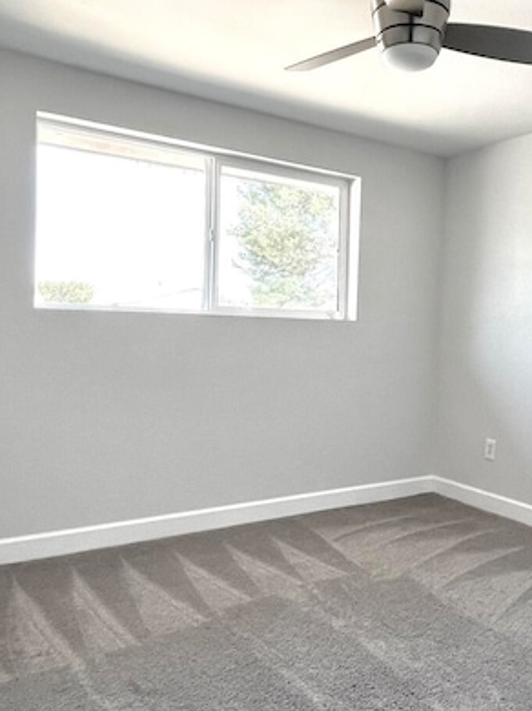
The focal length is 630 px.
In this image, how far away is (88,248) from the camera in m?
3.37

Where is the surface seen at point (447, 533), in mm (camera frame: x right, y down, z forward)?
(1064, 1033, 3517)

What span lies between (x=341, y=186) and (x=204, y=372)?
1528mm

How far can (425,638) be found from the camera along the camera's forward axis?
2.33 m

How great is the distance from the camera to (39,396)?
10.6 ft

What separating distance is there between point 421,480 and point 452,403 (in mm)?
586

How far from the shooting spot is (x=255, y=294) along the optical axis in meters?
3.82

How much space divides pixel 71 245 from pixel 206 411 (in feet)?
3.66

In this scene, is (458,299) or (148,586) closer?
(148,586)

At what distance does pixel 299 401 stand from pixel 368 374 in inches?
21.8

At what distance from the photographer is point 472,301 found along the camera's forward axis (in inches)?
162

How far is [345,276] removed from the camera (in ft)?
13.5

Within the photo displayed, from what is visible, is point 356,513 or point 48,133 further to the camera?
point 356,513

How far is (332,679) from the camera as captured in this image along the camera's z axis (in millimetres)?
2092

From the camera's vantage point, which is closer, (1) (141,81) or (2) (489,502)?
(1) (141,81)

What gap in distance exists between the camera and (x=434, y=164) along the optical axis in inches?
168

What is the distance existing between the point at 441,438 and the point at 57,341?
261 cm

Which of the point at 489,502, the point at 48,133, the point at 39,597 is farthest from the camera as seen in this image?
the point at 489,502

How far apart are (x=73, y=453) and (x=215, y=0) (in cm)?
217

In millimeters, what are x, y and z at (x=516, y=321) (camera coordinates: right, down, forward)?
(1596, -208, 3795)

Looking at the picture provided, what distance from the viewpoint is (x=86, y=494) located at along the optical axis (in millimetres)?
3334

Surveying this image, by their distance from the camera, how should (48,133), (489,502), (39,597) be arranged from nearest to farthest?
(39,597), (48,133), (489,502)

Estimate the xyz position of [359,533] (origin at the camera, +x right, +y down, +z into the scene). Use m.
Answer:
(0.56, 1.02, 3.55)
